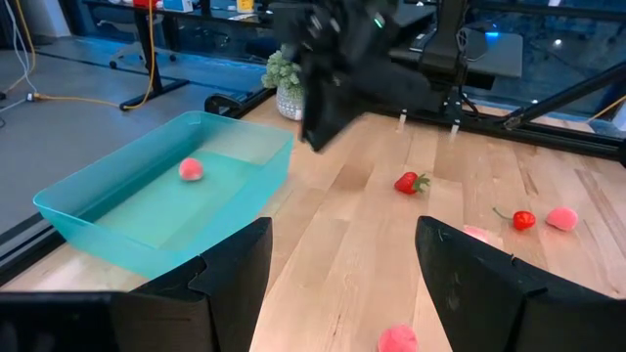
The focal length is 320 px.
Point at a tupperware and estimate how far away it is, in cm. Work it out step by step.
Location: (148, 225)
Opposite edges: (74, 247), (287, 131)
Span in pixels = √((287 - 74)² + (247 - 131)²) = 243 px
Real span ≈ 29.0 cm
Depth = focal length × real span / span in pixels = 320 × 29.0 / 243 = 38.2 cm
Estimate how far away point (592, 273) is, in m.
0.36
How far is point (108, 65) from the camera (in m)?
3.84
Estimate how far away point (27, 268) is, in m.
0.32
